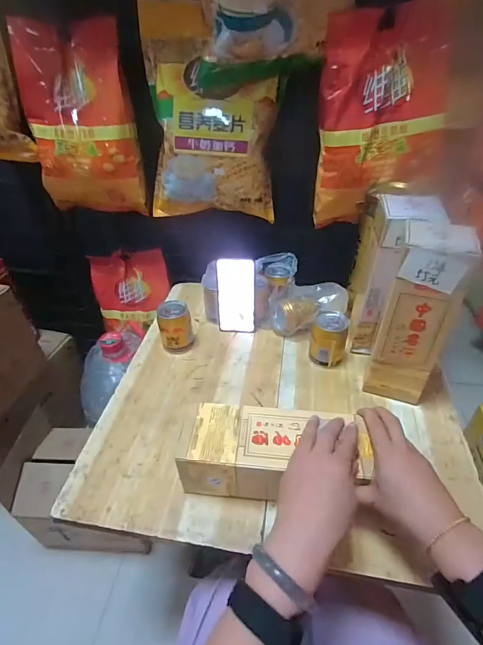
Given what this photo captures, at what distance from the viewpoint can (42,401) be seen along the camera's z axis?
3.385ft

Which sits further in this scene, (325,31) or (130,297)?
(130,297)

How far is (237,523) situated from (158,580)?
0.65m

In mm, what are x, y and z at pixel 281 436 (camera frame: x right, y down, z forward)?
(52, 150, 475)

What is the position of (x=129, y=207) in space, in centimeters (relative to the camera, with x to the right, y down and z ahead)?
(-26.4, -27.1, 85.1)

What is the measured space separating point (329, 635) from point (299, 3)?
36.32 inches

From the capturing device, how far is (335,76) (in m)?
0.62

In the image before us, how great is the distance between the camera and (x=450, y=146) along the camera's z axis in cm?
176.9

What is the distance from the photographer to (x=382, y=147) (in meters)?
0.69

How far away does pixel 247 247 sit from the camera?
3.086ft

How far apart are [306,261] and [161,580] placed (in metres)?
0.91

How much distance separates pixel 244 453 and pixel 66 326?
87.1cm

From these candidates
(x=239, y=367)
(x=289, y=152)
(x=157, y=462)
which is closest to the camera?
(x=157, y=462)

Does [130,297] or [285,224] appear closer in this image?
[285,224]

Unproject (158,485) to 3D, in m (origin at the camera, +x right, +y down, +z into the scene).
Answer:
(-0.120, 0.235, 0.517)

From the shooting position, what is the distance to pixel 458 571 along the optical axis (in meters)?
0.34

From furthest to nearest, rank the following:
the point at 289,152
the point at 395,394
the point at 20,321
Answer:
the point at 20,321 → the point at 289,152 → the point at 395,394

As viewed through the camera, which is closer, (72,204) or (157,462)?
(157,462)

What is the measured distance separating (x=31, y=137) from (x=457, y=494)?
101.2 cm

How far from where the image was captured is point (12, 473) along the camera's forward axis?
824 millimetres

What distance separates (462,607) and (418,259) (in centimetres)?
36.9

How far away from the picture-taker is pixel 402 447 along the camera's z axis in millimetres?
434

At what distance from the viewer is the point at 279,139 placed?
0.81m
